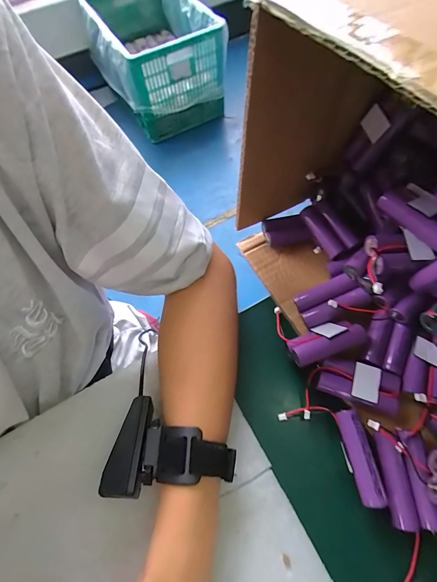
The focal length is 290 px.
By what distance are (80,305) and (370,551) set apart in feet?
0.977

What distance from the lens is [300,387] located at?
0.272m

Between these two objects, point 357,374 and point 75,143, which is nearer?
point 75,143

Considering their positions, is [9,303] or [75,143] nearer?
[75,143]

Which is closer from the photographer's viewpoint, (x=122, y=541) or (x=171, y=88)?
(x=122, y=541)

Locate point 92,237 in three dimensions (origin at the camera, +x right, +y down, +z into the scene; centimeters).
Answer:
(-8.7, -3.7, 20.0)

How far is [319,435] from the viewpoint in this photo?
25.6 centimetres

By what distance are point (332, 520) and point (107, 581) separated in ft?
0.584

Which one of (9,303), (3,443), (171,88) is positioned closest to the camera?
(9,303)

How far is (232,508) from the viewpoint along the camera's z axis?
228 millimetres

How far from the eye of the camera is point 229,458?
0.214 metres

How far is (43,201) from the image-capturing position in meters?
0.170

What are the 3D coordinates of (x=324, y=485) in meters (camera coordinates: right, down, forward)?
(0.088, 0.161, 0.240)

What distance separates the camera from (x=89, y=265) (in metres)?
0.213

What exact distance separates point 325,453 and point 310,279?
168 millimetres

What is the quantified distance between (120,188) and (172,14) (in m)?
1.786

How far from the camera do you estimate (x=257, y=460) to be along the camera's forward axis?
24.5cm

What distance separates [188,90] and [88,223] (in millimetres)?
1507

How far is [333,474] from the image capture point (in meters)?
0.243

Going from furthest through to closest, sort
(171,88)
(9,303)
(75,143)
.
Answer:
(171,88) → (9,303) → (75,143)

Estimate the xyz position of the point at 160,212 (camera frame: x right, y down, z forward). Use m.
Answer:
(-0.044, -0.059, 0.218)

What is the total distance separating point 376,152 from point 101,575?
42.5 cm

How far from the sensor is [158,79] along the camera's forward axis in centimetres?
127.5
